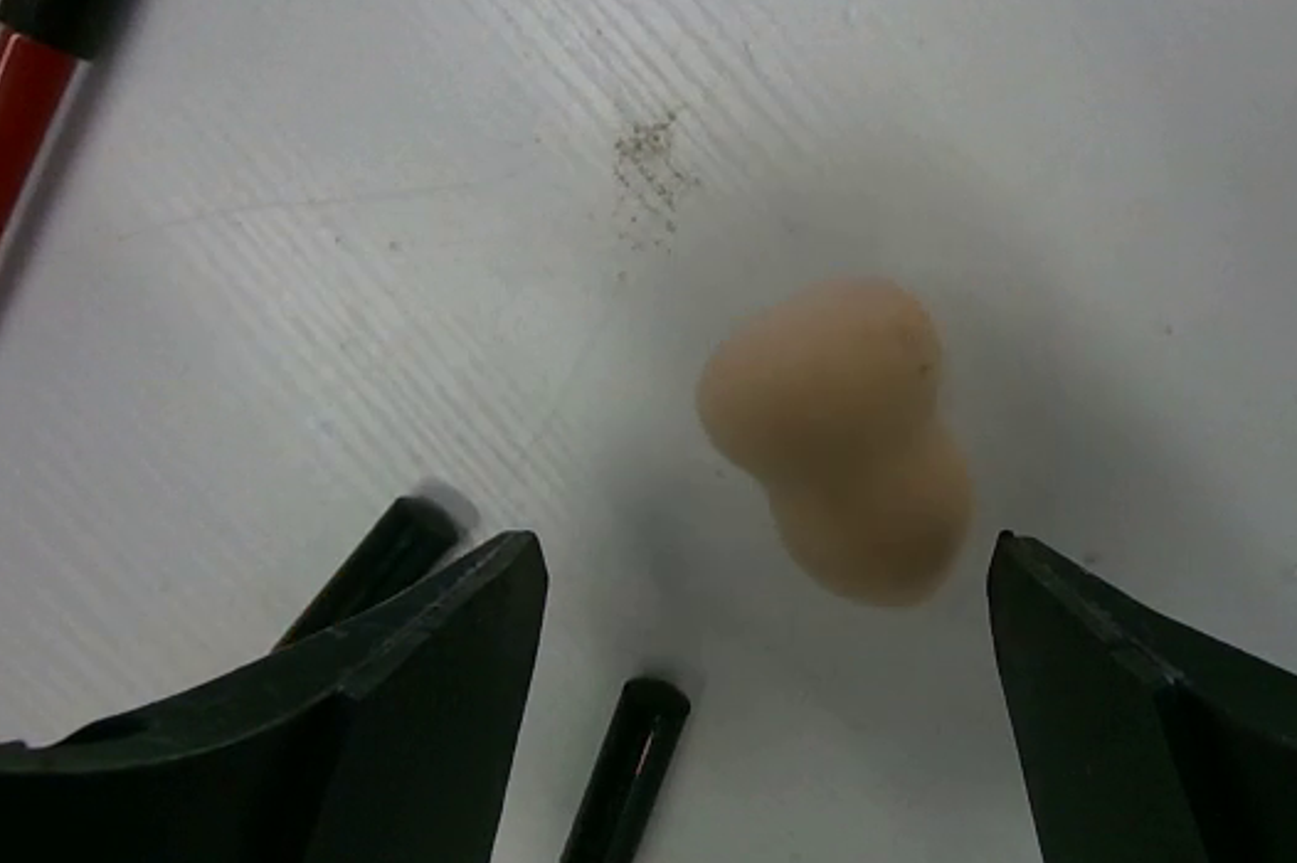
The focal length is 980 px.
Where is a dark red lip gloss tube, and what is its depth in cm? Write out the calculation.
Location: (652, 713)
Edge pixels: (571, 839), (633, 862)
Apparent span = √((633 - 571)² + (862 - 839)²) = 66 px
Real span ≈ 1.2 cm
Distance from the camera = focal length · real span / apparent span = 980 · 1.2 / 66 = 17.8 cm
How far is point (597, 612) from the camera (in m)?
0.18
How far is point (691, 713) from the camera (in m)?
0.18
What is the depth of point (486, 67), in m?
0.16
